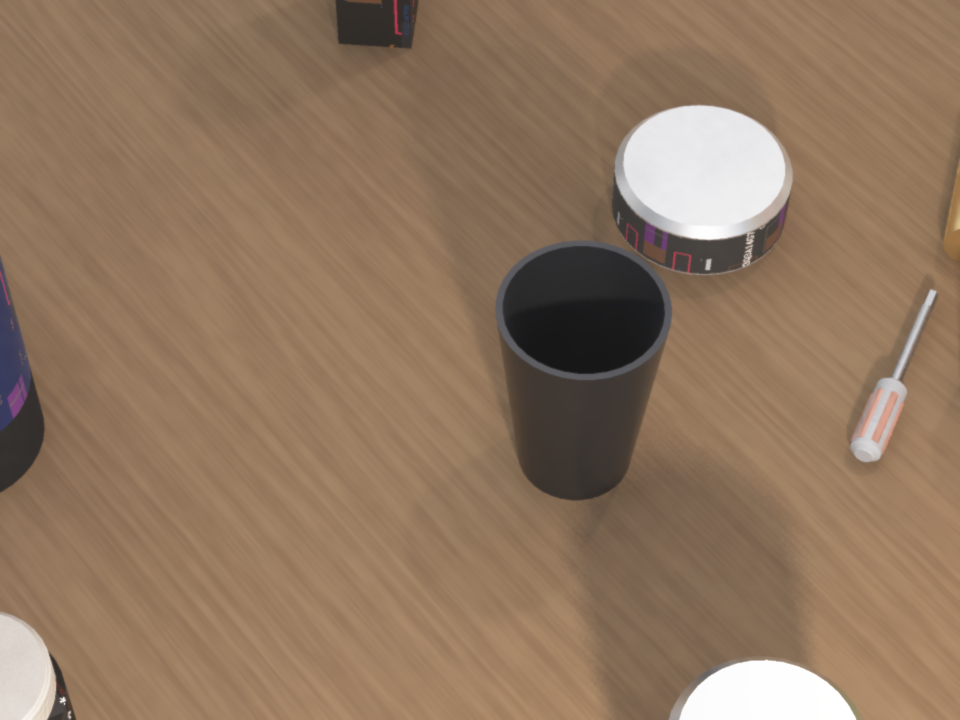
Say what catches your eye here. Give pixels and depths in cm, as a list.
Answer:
- can (701, 189): 104.8 cm

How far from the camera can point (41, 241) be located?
107.3 cm

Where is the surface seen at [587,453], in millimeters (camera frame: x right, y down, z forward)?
(46, 40, 948)

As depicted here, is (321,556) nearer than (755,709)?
No

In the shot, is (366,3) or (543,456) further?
(366,3)

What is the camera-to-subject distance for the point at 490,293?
41.52 inches

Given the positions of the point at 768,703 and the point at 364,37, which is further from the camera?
the point at 364,37

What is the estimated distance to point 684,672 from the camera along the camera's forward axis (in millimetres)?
934

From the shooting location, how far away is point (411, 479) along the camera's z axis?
991 millimetres

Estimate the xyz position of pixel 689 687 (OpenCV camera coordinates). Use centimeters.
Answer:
(7.6, 11.9, 80.9)

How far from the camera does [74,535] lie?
3.193 feet

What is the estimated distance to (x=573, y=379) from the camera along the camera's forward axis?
894 mm

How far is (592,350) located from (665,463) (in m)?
0.063

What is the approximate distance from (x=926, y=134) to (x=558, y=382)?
316mm

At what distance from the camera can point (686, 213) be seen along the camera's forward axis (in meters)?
1.039

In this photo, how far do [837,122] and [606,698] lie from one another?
350mm

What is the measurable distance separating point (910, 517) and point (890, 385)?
6.3 centimetres

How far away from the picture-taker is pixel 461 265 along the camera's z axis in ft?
3.494
